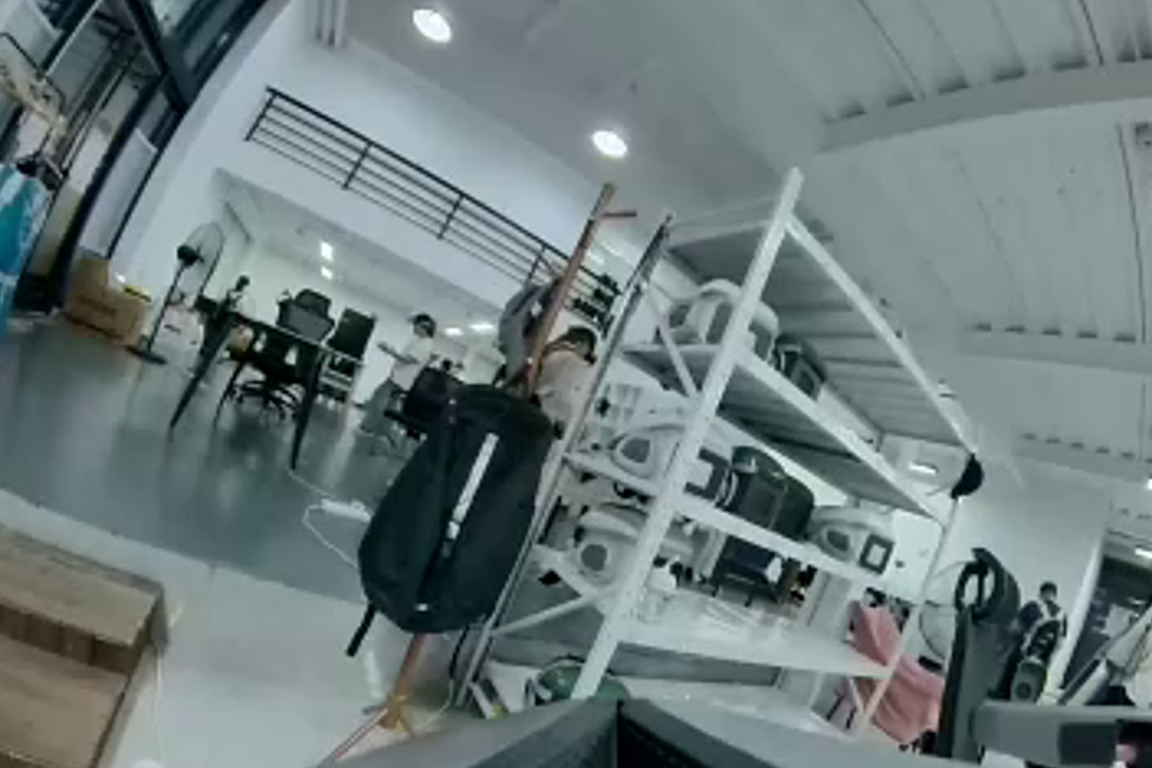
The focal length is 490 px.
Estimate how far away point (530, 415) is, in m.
1.166
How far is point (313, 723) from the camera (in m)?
1.219
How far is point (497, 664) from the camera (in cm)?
174.9
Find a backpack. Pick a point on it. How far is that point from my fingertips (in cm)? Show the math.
Where the fingertips would meet: pixel (638, 686), depth ≈ 11.0 cm
Backpack: pixel (470, 477), depth ≈ 113.2 cm
Forward = object depth - fingertip depth = 113.2 - 11.0 = 102.2 cm
Right of the fingertips ≈ -32.0 cm
Down from the fingertips ≈ -1.1 cm
Total distance = sqrt(forward^2 + right^2 + down^2) = sqrt(102.2^2 + (-32.0)^2 + (-1.1)^2) = 107.1 cm
